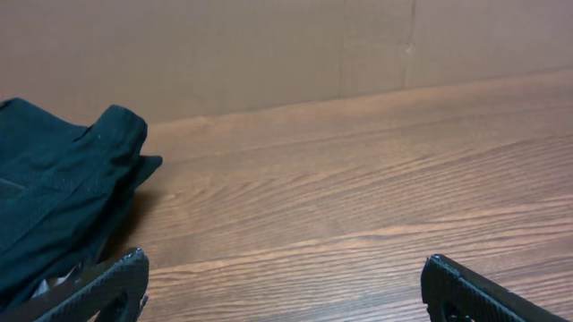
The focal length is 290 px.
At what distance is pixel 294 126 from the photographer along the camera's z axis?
0.535 m

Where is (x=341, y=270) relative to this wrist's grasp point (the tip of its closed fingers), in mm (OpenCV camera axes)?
(53, 71, 183)

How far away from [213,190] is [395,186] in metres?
0.241

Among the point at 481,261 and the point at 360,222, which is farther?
the point at 360,222

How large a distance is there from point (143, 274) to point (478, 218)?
34.4cm

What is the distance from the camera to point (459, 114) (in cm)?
53.2

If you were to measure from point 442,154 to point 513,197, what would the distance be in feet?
0.355

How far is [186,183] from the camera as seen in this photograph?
0.412 meters

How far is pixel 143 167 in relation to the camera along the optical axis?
13.21 inches

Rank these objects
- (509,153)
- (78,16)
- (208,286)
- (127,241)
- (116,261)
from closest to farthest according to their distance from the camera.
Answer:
(116,261)
(208,286)
(127,241)
(509,153)
(78,16)

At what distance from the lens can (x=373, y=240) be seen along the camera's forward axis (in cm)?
30.6

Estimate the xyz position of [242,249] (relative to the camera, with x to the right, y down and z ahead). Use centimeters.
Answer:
(-4.8, 9.3, 30.7)

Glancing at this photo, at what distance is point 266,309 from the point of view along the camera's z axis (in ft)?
0.826

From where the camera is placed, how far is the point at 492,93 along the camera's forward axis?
598mm

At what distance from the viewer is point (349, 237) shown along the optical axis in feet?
1.020

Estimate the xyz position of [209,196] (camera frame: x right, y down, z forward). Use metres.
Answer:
(-0.104, 0.046, 0.385)

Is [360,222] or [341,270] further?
[360,222]

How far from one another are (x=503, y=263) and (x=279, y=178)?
265 mm

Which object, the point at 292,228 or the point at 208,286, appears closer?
the point at 208,286

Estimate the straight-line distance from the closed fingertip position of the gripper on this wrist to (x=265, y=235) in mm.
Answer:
233

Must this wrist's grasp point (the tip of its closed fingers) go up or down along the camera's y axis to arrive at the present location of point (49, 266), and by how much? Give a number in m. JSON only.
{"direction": "down", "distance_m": 0.045}

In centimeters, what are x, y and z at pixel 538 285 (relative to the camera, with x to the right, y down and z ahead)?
(21.9, 10.8, 25.2)

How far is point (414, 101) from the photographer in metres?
0.592

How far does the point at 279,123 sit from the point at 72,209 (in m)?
0.370

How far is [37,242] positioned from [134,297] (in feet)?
0.610

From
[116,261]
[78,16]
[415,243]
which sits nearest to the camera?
[116,261]

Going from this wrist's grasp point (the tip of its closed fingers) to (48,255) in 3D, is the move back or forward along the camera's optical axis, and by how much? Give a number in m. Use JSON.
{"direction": "forward", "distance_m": 0.119}
